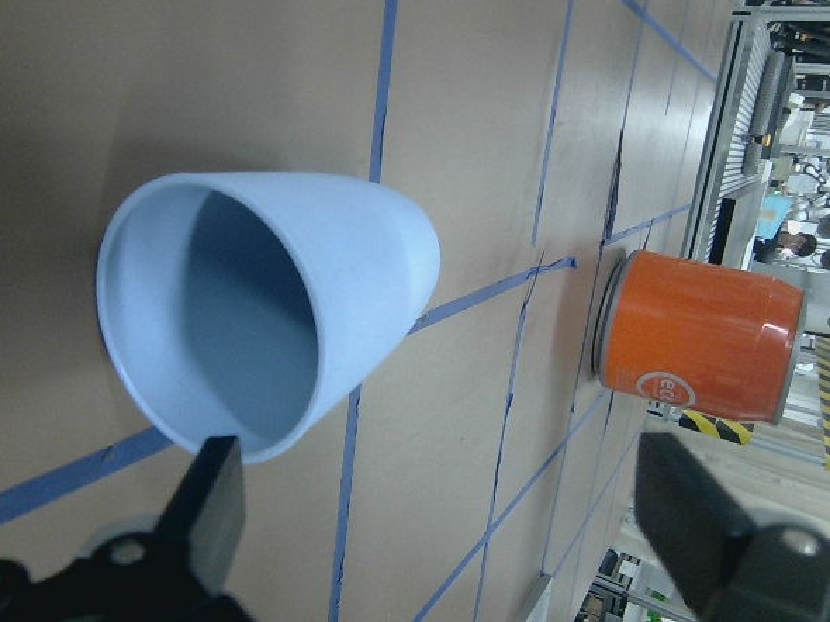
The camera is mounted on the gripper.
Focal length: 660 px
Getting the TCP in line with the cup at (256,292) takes 62 mm to the left and 18 mm up.
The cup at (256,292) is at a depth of 238 mm.
